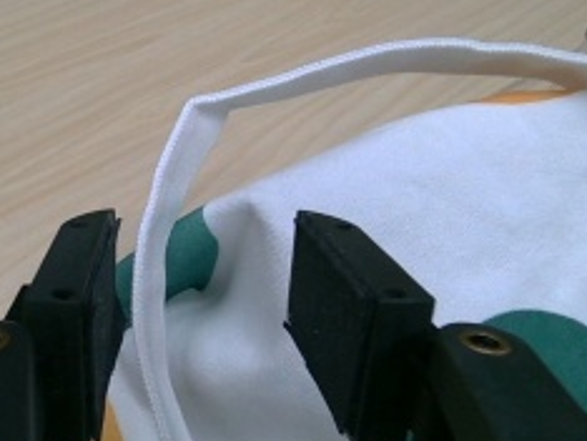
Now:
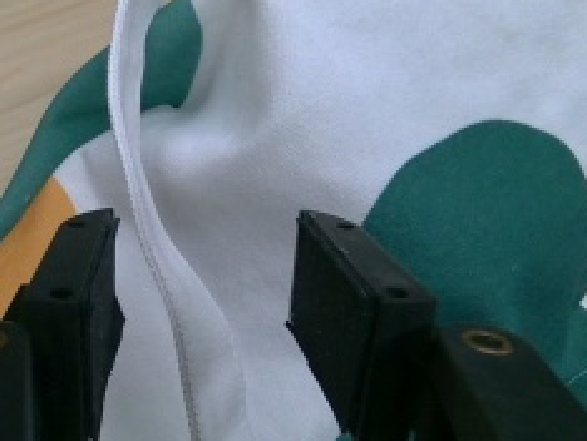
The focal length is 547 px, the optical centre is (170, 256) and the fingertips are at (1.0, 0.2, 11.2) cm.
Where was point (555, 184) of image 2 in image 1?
[581, 367]
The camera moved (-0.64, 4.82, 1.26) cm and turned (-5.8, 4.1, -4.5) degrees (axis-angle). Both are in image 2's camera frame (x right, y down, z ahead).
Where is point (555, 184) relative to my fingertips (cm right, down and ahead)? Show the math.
Same point in image 1: (581, 367)
Lens distortion: small
Without the rotation = (581, 367) rotated by (5.8, -4.1, 4.5) degrees = (509, 335)
Shift in y = 335 - 184 = 151 px
Pixels from centre = 335 - 256 = 79 px
Depth = (focal length × move down - pixels from centre × move ahead) / shift = (547 × 4.82 - 79 × 1.26) / 151 = (2636.54 - 99.54) / 151 = 2537 / 151 = 16.8 cm
Right of the camera ≈ 12.0 cm
Down from the camera ≈ -2.2 cm
From the fingertips = (right, down, depth) - fingertips = (12.0, -2.2, 16.8) - (1.0, 0.2, 11.2) = (11.0, -2.4, 5.6) cm
Would closing now pinch that exact spot? no
